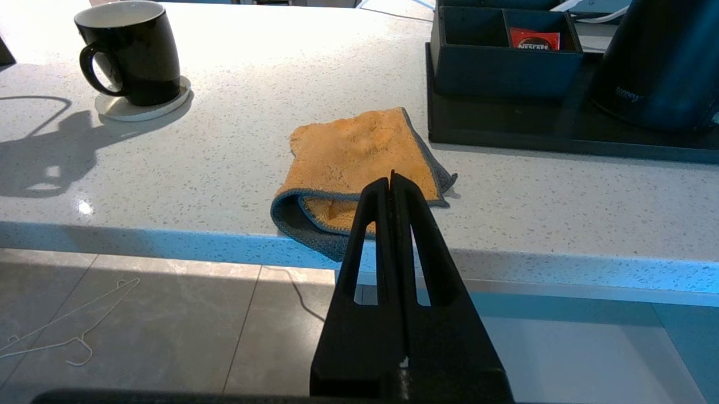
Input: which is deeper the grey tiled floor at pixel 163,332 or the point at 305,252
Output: the grey tiled floor at pixel 163,332
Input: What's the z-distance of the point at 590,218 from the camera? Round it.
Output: 31 cm
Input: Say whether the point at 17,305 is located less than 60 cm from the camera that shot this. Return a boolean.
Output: false
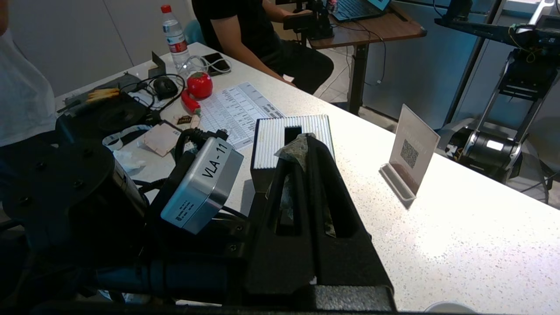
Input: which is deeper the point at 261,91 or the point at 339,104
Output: the point at 339,104
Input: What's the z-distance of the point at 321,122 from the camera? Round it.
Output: 50 cm
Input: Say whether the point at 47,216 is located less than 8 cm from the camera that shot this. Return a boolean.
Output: false
